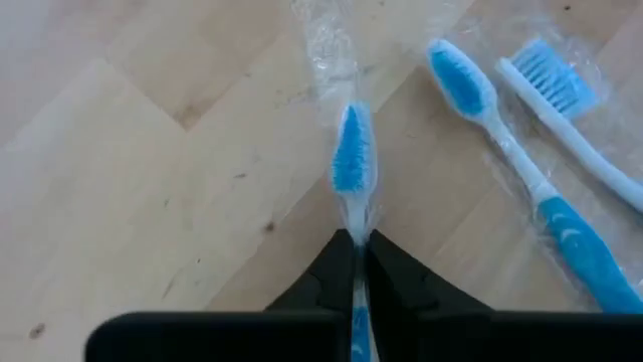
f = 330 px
**Question:** The spot at [104, 198] from the spot at [202, 338], distance (centimetres)? Format: JSON
**Answer:** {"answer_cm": 8.0}

**Question:** I need to know which is nearer the camera, the spot at [202, 338] or the spot at [156, 15]. Format: JSON
**Answer:** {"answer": "spot at [202, 338]"}

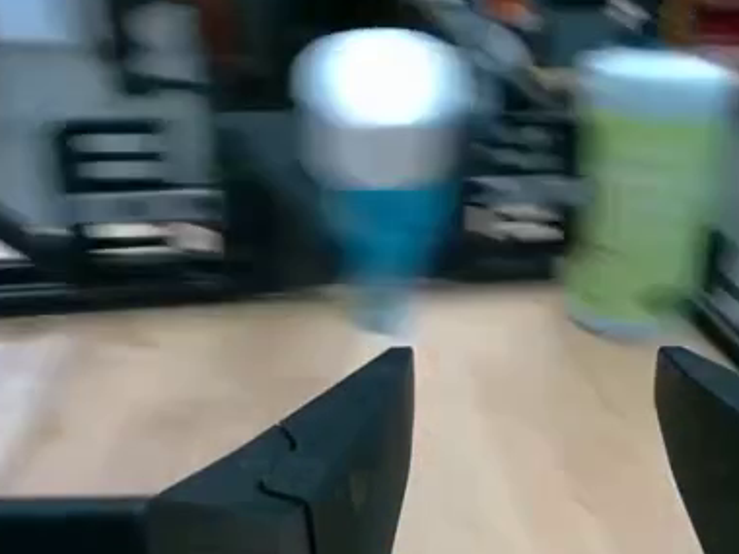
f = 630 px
**Question:** The spot at [539, 273] from the spot at [658, 226], distance (centimetres)? Format: JSON
**Answer:** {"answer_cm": 15.6}

**Question:** I need to know which is nearer the camera, the spot at [539, 273] or the spot at [658, 226]. Format: JSON
**Answer:** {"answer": "spot at [658, 226]"}

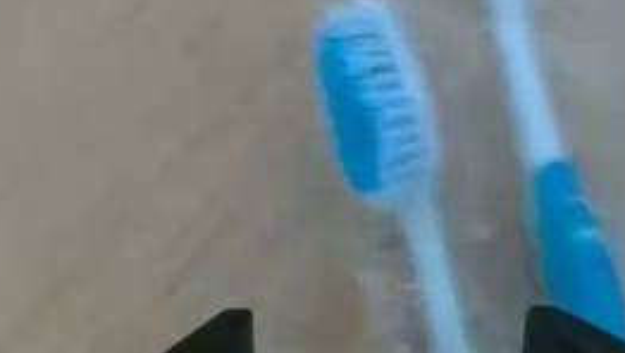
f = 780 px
**Question:** The spot at [576, 351] from the spot at [604, 15], distance (centimetres)? Format: JSON
**Answer:** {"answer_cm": 6.4}

**Question:** I need to know which is nearer the camera, the spot at [220, 218] or the spot at [237, 349]. Format: JSON
**Answer:** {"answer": "spot at [237, 349]"}

